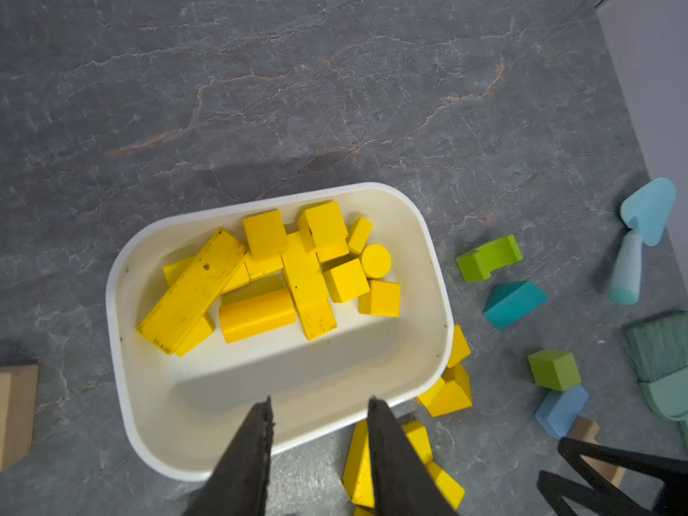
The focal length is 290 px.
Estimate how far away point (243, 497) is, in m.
0.063
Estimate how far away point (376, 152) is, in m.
0.325
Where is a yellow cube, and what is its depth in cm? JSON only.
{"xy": [380, 302], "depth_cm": 26.2}
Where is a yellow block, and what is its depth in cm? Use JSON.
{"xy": [248, 317], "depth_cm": 23.6}
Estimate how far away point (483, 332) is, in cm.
32.1
